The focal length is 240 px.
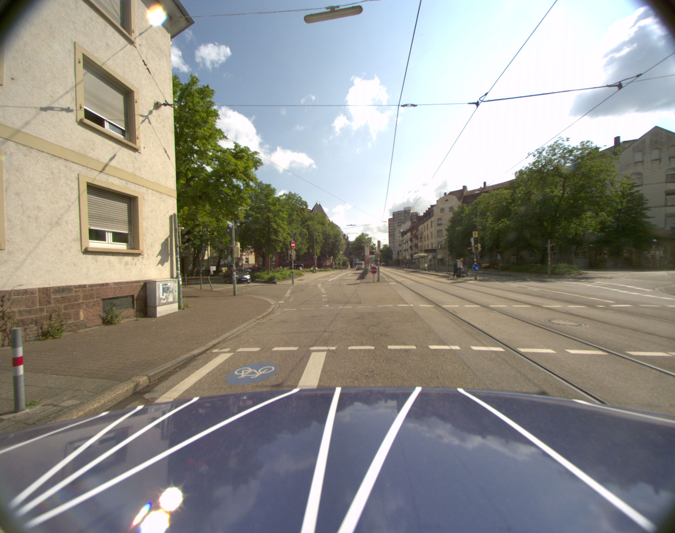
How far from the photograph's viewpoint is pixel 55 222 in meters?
5.06

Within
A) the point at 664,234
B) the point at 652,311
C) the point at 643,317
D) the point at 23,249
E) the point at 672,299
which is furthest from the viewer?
the point at 664,234

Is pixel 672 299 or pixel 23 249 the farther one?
pixel 672 299

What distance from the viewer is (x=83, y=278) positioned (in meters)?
5.54

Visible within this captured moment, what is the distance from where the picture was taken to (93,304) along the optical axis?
571cm

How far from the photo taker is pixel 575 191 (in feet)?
76.6

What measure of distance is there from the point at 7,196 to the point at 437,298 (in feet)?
41.0

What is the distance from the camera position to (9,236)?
14.5 feet

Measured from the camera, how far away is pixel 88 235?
19.7ft

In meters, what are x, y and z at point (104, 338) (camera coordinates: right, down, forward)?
(-5.39, 1.60, 5.44)

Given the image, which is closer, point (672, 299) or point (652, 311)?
point (652, 311)

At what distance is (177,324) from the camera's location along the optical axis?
697cm

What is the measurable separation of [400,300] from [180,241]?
850 cm

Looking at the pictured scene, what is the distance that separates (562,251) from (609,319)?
49.5 meters

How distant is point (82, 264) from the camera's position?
5545 millimetres

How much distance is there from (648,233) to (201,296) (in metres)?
51.2

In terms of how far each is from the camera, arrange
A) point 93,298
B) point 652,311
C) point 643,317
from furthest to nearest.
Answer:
point 652,311, point 643,317, point 93,298

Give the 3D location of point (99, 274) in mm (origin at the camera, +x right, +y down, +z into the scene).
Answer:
(-5938, 132, 5889)

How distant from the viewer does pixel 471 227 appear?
4021 cm

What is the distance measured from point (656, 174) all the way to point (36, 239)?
206 feet

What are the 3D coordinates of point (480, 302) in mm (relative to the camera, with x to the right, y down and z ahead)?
(5522, 1308, 9264)

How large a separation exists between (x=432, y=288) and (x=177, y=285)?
42.5 feet

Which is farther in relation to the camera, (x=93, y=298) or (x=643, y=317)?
(x=643, y=317)
